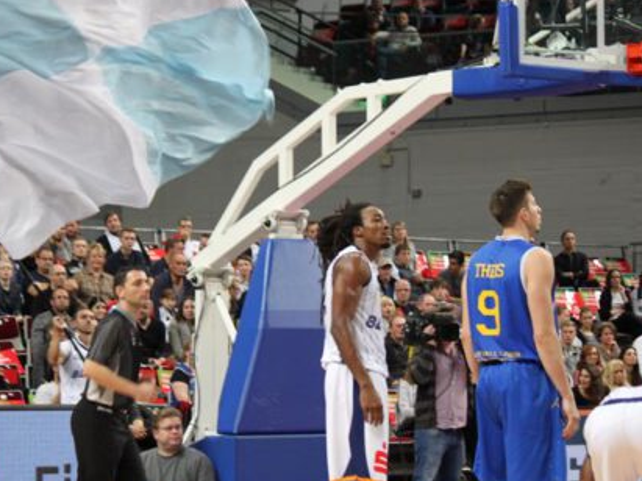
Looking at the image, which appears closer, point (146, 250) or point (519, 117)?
point (146, 250)

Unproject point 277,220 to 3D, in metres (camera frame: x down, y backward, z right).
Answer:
(-0.15, -13.13, -0.35)

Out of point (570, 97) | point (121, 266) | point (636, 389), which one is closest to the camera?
point (636, 389)

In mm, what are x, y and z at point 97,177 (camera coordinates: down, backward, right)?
(-368, -9630, -1299)

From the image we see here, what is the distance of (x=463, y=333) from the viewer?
29.7ft

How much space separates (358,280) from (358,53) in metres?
19.8

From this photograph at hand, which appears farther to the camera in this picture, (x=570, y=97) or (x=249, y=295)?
(x=570, y=97)

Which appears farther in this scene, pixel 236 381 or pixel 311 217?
pixel 311 217

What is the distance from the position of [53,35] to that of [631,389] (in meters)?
3.86

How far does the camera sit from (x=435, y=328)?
1346cm

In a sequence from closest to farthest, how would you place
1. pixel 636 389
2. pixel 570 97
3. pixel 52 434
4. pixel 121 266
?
pixel 636 389 < pixel 52 434 < pixel 121 266 < pixel 570 97

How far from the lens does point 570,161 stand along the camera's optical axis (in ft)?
93.3

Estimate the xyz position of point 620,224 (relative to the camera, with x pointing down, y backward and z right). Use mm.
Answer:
(-281, -28349, 5138)

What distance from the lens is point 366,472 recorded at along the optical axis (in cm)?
885

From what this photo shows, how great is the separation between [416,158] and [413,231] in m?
1.34

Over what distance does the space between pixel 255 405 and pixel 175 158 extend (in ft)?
10.4

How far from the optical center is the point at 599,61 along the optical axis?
14.2 m

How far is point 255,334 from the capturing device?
12.8 meters

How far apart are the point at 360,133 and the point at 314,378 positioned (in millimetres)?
2017

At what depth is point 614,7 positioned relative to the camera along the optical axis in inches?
580

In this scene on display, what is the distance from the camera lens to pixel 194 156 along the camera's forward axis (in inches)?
406

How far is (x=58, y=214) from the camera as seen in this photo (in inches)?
366

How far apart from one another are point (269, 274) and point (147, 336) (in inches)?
196
